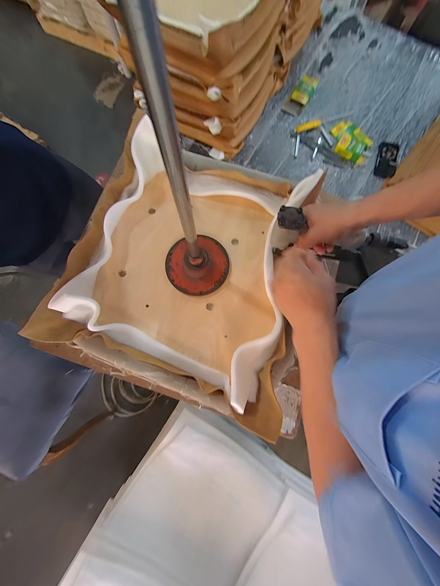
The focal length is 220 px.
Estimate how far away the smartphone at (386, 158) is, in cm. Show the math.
Opposite edges: (390, 142), (382, 179)
True span parallel to the image plane ≈ 16.4 cm
Span in the image = √((390 − 382)² + (179 − 142)²) = 38 px
Depth = focal length × true span ÷ span in the image = 220 × 16.4 ÷ 38 = 94.9 cm
